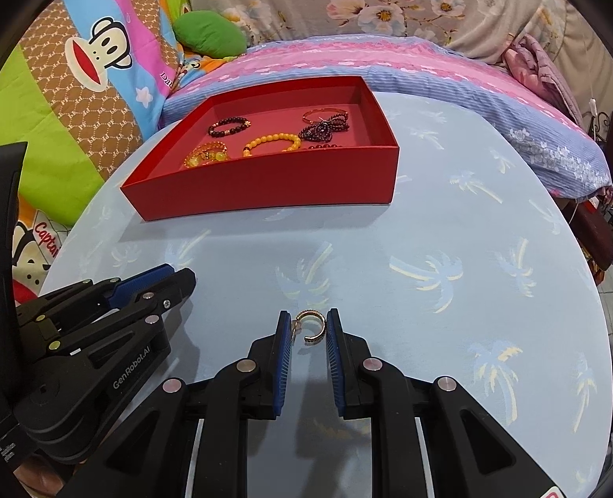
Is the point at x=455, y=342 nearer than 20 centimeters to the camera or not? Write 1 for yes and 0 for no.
1
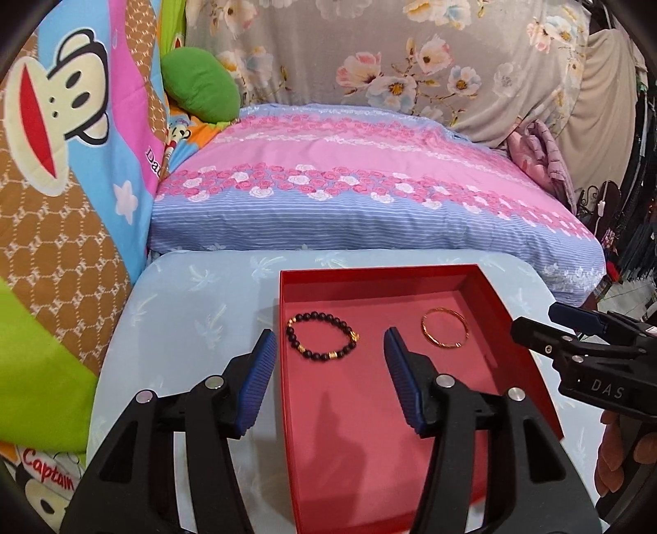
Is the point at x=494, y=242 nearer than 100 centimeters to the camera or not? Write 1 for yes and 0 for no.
1
